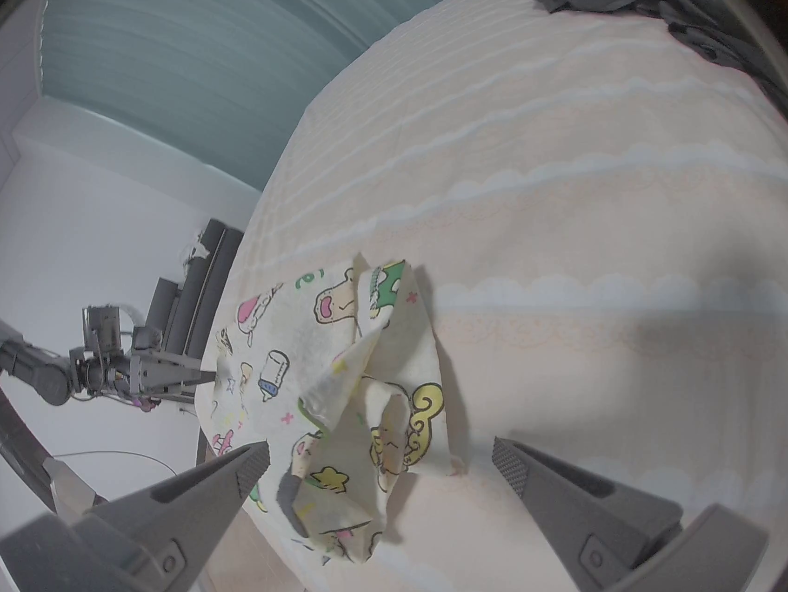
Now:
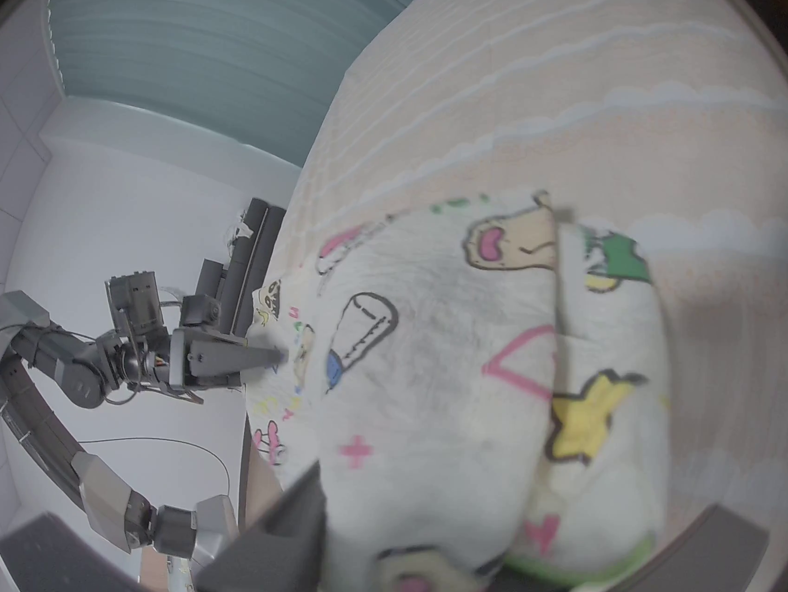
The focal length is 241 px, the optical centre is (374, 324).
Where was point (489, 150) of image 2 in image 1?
[373, 230]
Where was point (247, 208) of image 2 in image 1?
[204, 228]
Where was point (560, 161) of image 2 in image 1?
[407, 244]
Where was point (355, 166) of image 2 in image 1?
[296, 217]
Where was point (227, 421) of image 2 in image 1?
[179, 445]
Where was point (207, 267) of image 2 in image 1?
[161, 286]
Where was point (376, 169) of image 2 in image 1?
[309, 226]
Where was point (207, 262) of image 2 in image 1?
[161, 281]
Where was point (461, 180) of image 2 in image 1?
[354, 250]
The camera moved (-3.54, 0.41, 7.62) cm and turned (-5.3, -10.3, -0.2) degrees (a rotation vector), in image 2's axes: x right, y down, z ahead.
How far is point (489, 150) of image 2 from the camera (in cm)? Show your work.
In image 1: (373, 230)
Lens distortion: too large to triangulate
Depth ≈ 12.1 cm
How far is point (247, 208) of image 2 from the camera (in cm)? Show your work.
In image 1: (204, 228)
Lens distortion: too large to triangulate
Depth ≈ 186.0 cm
